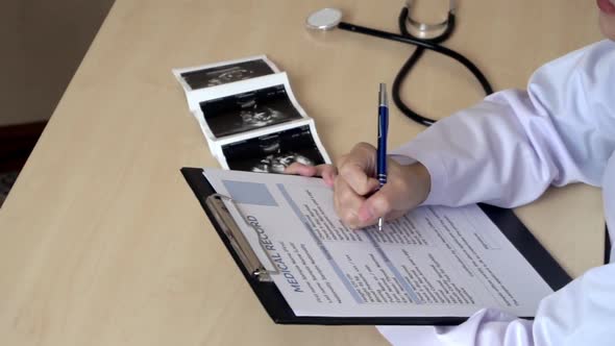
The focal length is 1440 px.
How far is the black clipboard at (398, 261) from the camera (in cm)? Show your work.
Edges: (217, 234), (570, 278)
Actual size: about 34.1 cm
Size in the image = sqrt((570 - 217)^2 + (278 - 234)^2) = 356 px
Distance = focal length * actual size / size in the image = 1440 * 34.1 / 356 = 137.9 cm
